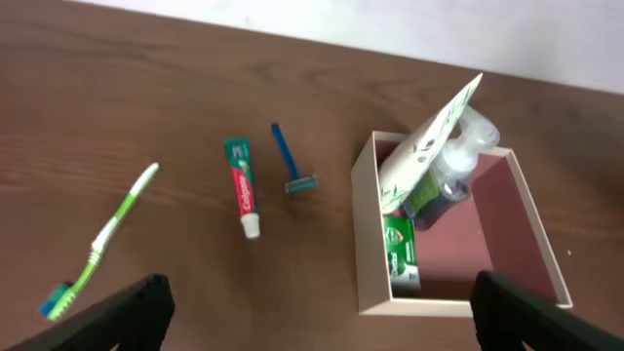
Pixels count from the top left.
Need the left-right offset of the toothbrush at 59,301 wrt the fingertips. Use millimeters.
247 left
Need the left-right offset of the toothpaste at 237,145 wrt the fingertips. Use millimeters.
105 left
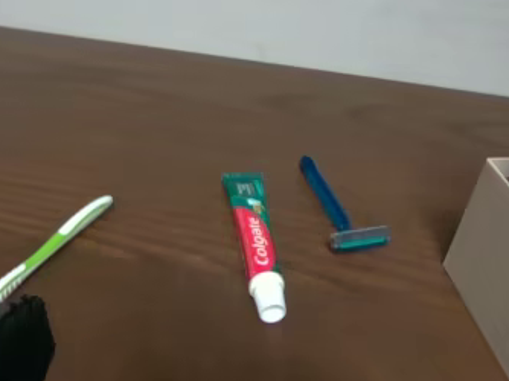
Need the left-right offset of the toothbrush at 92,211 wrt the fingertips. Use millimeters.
127 left
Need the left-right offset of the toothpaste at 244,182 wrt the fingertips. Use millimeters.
24 left
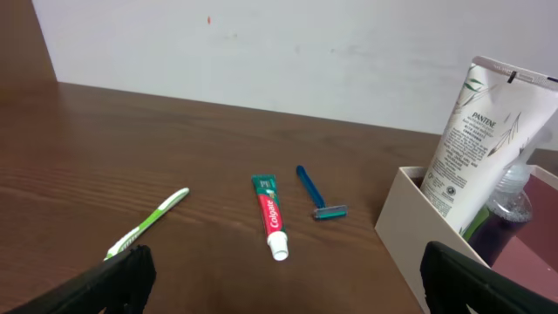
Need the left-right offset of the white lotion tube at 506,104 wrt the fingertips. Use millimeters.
168 right
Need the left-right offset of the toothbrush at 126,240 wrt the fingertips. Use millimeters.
158 left
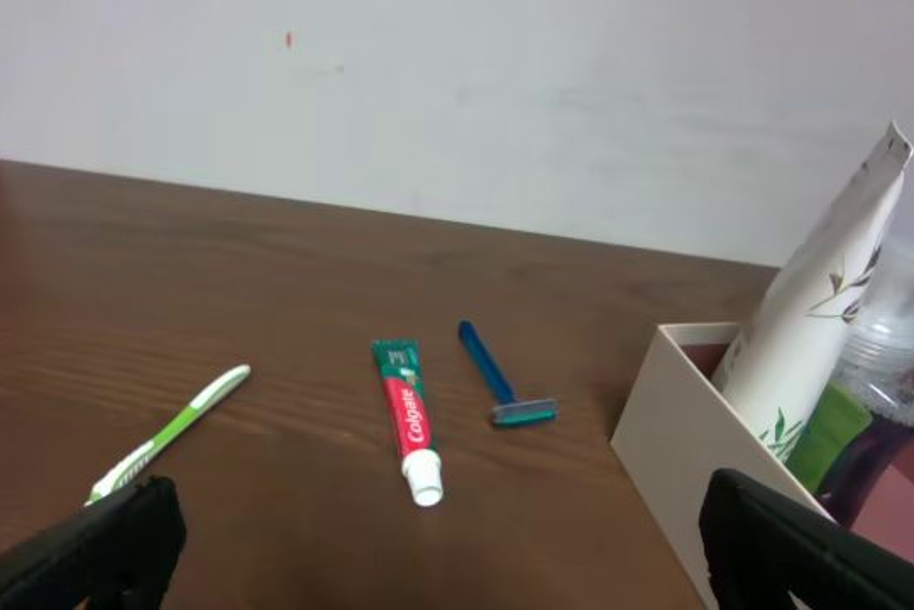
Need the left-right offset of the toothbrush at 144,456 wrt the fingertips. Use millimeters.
153 left
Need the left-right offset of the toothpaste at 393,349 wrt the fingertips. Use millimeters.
26 left
